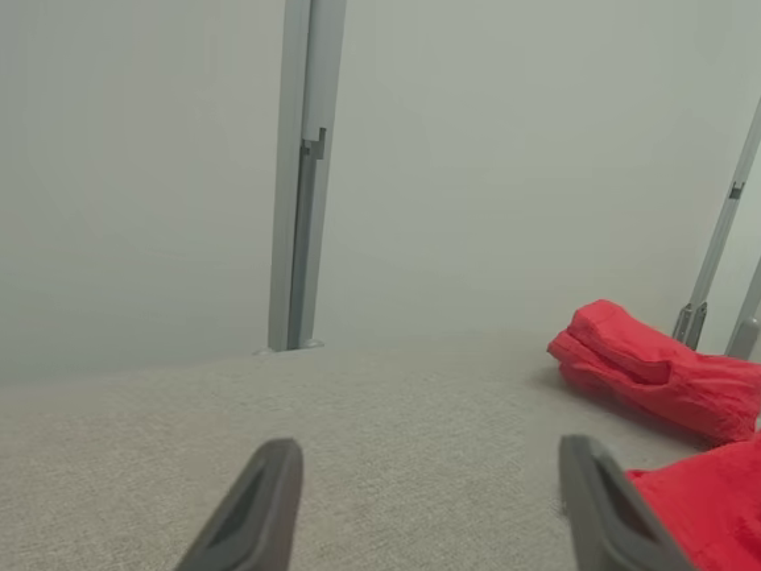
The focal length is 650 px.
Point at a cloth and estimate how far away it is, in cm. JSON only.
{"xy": [625, 363], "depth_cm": 45.8}
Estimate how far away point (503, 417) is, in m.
0.428
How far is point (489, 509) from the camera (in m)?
0.321
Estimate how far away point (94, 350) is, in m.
0.667
